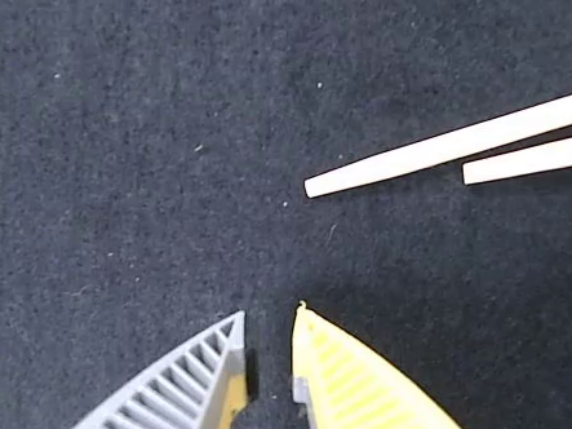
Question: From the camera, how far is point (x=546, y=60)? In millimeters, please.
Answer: Close to 126 millimetres.

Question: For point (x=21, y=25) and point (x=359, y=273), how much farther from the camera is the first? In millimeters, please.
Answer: 21 millimetres more distance.

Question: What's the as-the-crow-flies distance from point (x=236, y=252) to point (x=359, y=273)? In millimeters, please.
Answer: They're about 29 millimetres apart.

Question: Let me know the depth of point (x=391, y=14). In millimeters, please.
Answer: 132 millimetres.

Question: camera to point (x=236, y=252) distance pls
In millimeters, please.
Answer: Depth: 135 millimetres.

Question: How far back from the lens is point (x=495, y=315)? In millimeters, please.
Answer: Its depth is about 124 millimetres.

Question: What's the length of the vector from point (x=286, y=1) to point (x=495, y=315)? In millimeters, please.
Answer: They're about 84 millimetres apart.

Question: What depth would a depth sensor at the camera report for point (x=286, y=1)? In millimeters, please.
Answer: That's 138 millimetres.

